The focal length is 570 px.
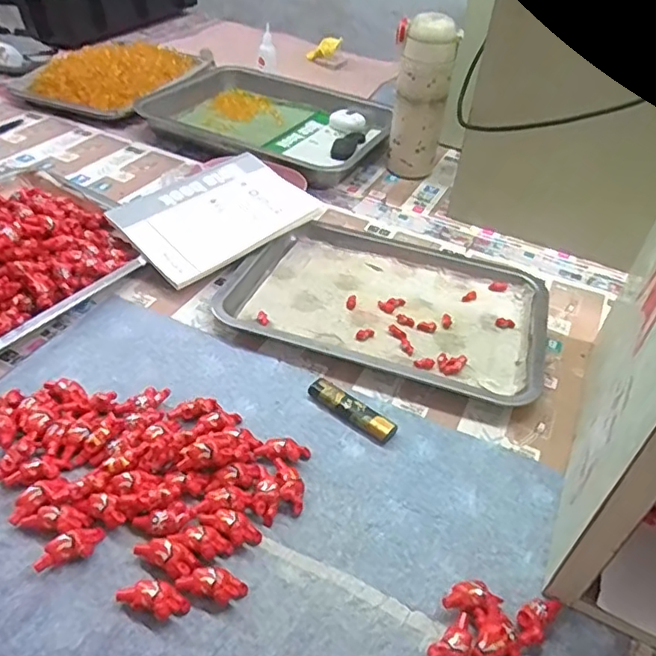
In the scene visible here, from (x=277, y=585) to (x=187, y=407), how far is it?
0.516 feet

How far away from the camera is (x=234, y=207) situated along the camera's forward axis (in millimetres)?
643

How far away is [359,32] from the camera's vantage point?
2.31 metres

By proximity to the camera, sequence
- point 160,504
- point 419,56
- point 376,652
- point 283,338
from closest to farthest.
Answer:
point 376,652 → point 160,504 → point 283,338 → point 419,56

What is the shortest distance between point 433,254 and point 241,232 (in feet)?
0.74

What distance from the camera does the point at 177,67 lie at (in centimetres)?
99.9

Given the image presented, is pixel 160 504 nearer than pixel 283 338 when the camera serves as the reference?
Yes

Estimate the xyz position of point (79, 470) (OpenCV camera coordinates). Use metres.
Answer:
(-0.181, 0.103, 0.418)

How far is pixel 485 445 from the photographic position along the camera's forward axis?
18.44 inches

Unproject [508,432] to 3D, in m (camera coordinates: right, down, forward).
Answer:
(0.151, 0.087, 0.481)

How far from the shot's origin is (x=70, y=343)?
51.9cm

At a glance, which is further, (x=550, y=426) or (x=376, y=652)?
(x=550, y=426)

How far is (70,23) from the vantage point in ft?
3.54

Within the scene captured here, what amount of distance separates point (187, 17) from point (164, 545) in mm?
1251

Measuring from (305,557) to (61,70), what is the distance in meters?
0.86

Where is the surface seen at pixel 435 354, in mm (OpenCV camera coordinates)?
(103, 25, 548)

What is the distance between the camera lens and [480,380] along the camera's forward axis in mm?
521

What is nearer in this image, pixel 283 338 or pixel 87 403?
pixel 87 403

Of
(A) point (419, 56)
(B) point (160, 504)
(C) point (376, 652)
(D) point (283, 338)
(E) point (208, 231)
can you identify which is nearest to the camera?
(C) point (376, 652)

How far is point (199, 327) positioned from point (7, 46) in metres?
0.77

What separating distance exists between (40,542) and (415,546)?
0.820 ft

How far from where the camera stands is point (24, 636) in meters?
0.34

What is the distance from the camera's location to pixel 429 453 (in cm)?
45.8
